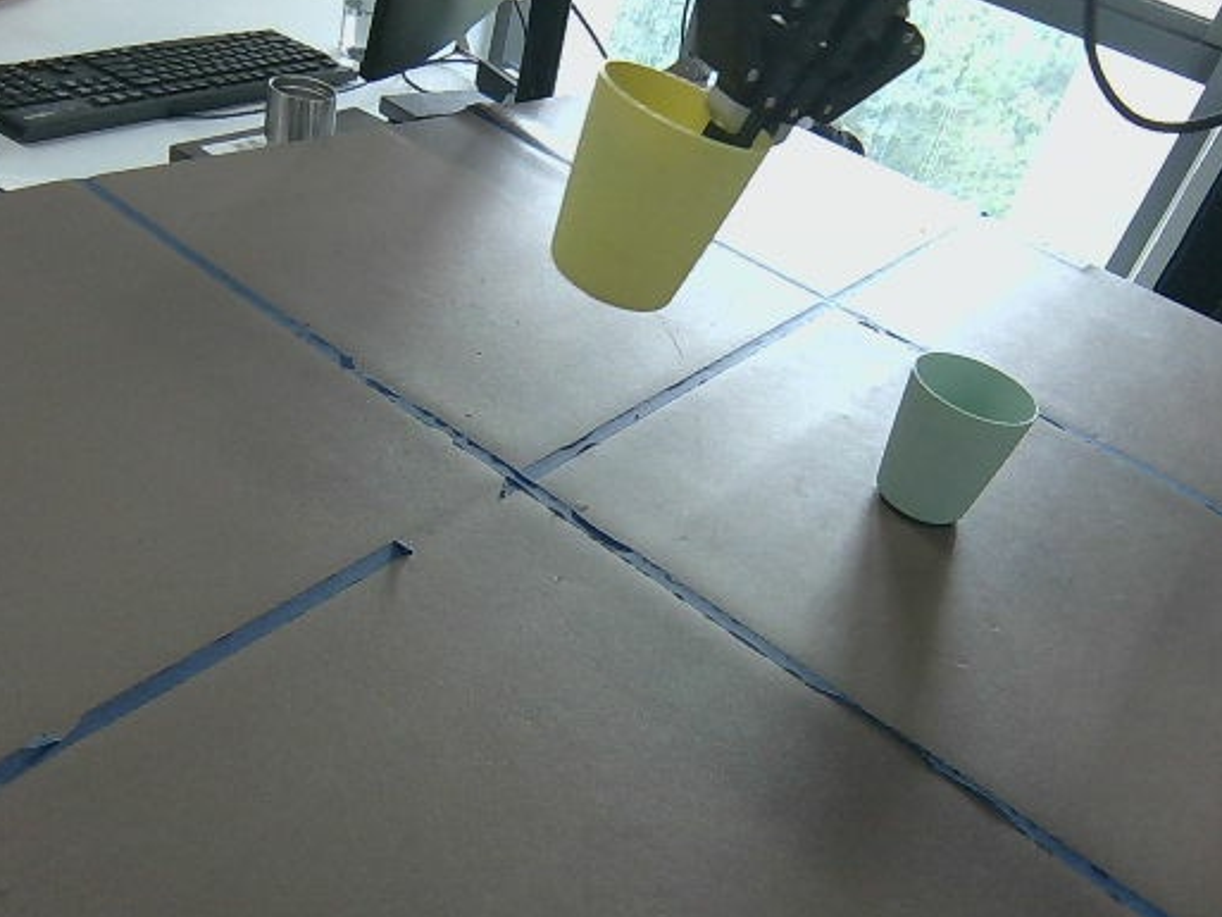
Query: I'm about to grab the cup at (963, 418). How wide is it? Roughly is fine.
Result: ~64 mm
Query: What's the real length of the cup at (963, 418), longest dimension? Roughly is fine.
Result: ~103 mm
